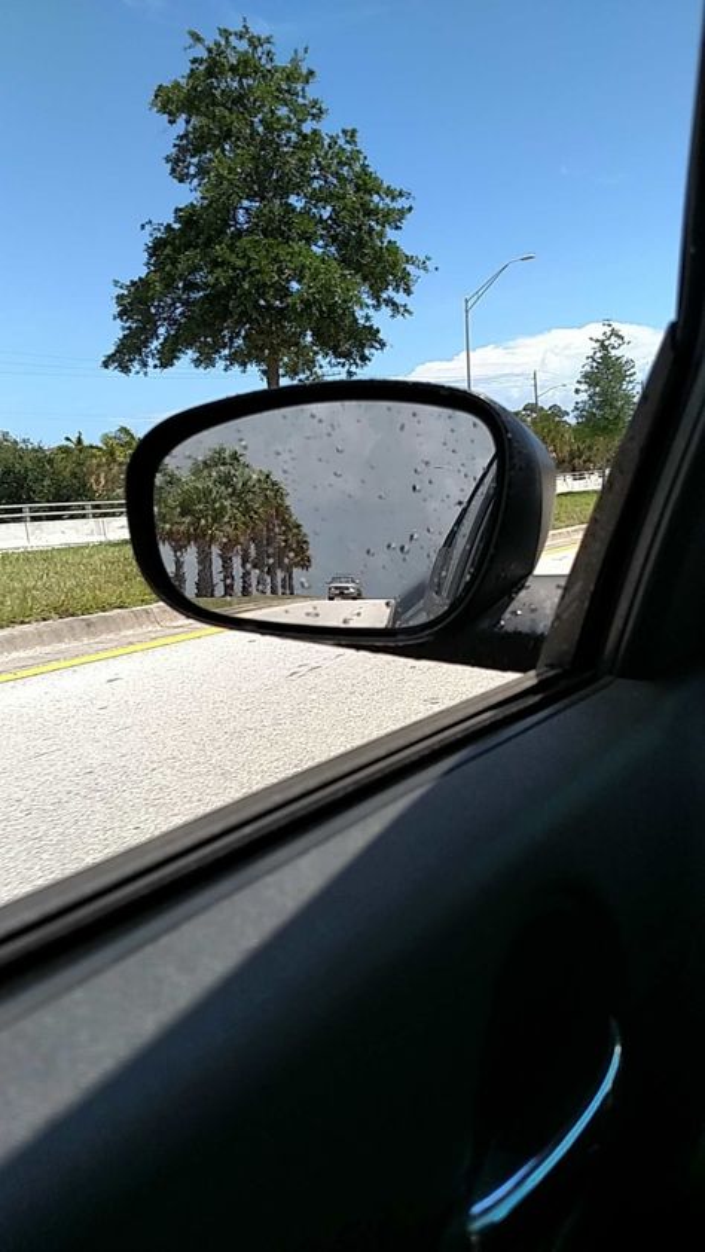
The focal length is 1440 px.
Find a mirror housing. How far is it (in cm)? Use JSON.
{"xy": [406, 623], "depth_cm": 73.4}
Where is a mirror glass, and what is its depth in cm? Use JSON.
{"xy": [330, 512], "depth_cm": 75.2}
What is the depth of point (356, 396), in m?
0.717
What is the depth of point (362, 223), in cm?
86.0
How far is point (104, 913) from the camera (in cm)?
49.4
